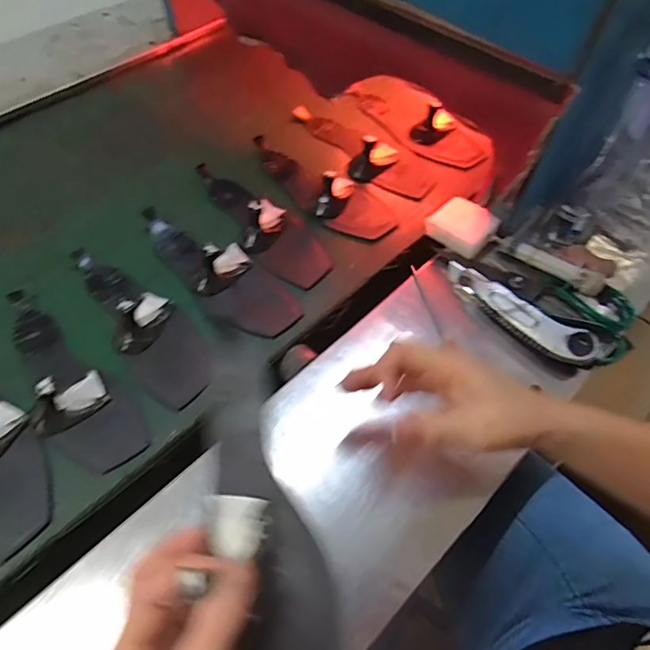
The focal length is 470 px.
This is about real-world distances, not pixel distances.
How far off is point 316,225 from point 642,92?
0.340 m

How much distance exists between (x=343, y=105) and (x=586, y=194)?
375mm

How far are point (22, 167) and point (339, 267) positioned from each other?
1.431 feet

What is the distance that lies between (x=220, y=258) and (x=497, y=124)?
32.5 centimetres

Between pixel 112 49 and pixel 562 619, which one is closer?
pixel 562 619

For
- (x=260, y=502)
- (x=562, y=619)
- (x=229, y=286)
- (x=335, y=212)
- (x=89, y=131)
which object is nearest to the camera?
(x=260, y=502)

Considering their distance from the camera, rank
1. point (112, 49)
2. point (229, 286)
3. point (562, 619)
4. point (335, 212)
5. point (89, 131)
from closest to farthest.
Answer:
point (562, 619) → point (229, 286) → point (335, 212) → point (89, 131) → point (112, 49)

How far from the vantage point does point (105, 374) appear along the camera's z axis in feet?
1.527

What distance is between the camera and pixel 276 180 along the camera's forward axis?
2.078 ft

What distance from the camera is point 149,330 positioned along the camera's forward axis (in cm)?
48.8

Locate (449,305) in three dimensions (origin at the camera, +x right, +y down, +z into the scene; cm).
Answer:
(13.5, -2.1, 51.4)

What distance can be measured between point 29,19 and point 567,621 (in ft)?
6.308

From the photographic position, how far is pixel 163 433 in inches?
17.15

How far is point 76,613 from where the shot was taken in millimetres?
350

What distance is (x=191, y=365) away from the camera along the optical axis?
0.468 meters

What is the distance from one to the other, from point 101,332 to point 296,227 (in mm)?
251

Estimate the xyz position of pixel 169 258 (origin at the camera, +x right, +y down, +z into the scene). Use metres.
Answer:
(-0.183, -0.078, 0.553)

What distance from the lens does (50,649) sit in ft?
1.109

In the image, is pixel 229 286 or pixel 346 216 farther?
pixel 346 216

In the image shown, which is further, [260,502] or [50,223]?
[50,223]

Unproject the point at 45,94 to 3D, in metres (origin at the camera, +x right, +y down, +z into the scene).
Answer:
(-0.420, -0.346, 0.707)

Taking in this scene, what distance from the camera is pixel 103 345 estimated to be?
0.485 metres

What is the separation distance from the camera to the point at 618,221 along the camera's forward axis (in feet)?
1.796
